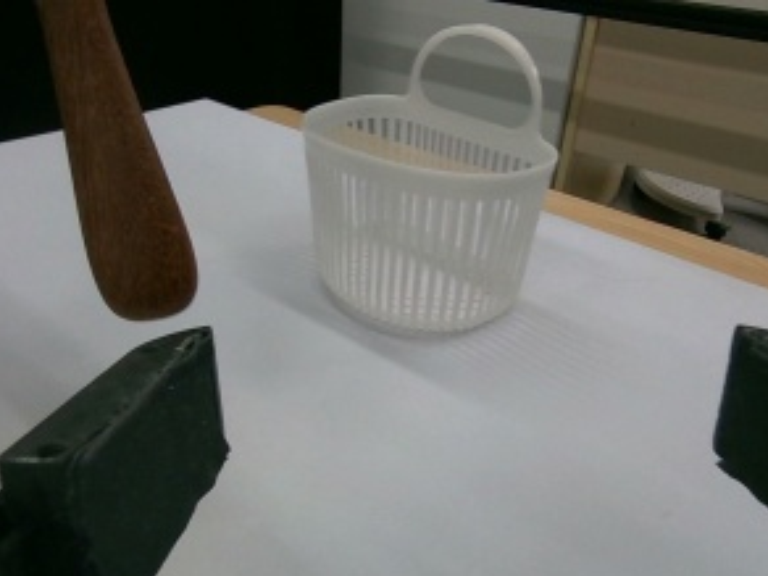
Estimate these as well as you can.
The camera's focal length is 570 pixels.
What would you say the width of the basket at (430,216) is in meters?
Roughly 0.13 metres.
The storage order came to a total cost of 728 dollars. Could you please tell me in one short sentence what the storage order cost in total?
The storage order cost 728 dollars in total.
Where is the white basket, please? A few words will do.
On the white tabletop
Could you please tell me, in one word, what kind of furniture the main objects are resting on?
Table
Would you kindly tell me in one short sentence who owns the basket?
I can't tell from the photo who owns the basket.
